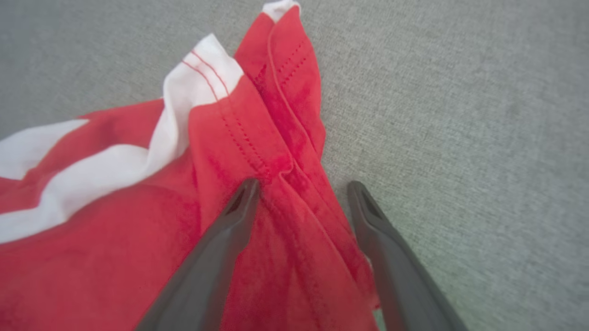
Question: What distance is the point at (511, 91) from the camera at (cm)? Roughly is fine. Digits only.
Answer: 11

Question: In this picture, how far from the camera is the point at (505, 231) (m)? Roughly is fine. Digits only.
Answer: 0.10

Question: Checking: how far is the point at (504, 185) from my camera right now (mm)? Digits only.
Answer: 100

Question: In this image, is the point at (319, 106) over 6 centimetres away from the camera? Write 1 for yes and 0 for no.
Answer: 1

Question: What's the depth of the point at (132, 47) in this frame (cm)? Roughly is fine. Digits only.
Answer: 13

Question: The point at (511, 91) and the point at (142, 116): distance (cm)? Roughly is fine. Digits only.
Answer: 18

